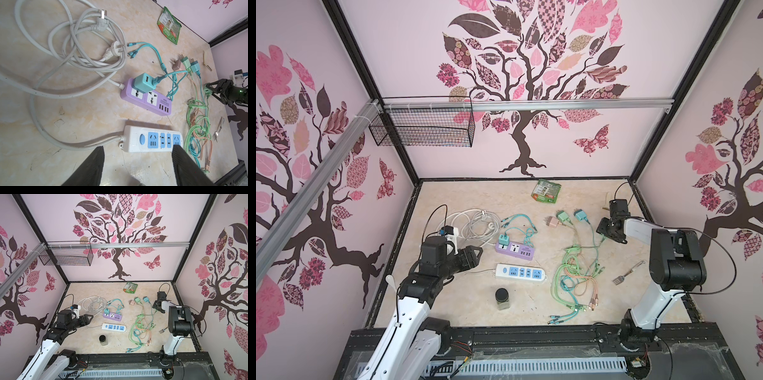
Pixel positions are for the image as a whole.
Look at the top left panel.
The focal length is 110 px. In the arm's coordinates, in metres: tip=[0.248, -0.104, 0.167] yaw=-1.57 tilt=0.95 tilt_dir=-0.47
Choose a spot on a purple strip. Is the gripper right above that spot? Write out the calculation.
Purple strip: at (145, 98)
Where the gripper would land: (94, 141)
Gap right in the picture ≈ 0.110 m
Gap up in the picture ≈ 0.091 m
Picture right, in the arm's axes = (cos(yaw), sin(yaw)) = (cos(-1.57), sin(-1.57)) = (0.001, -1.000)
Picture up, in the arm's axes = (-sin(yaw), cos(yaw)) = (1.000, 0.001)
Move = gap right · picture right + gap up · picture up = 0.110 · (0.001, -1.000) + 0.091 · (1.000, 0.001) = (0.091, -0.110) m
Goal = tip + move = (0.248, -0.104) + (0.091, -0.110) = (0.339, -0.214) m
Length of the move = √(0.091² + (-0.110)²) = 0.143 m
Lined up (within 0.02 m)? 0.143 ≥ 0.02, so no
